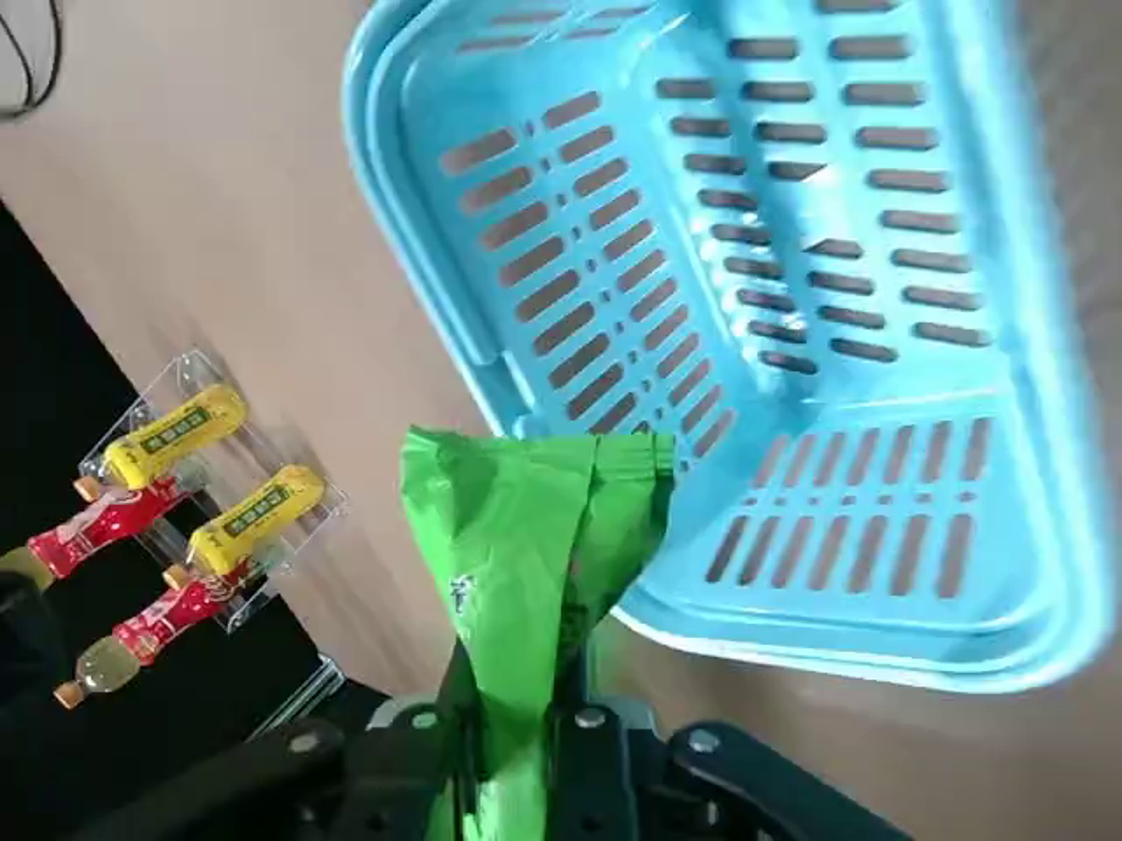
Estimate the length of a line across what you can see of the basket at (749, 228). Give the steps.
True span ≈ 23.9 cm
Edges: (447, 346), (1077, 346)
Span in pixels = 1077 - 447 = 630 px
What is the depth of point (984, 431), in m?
0.351
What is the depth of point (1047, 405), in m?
0.192
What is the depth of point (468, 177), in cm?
32.0
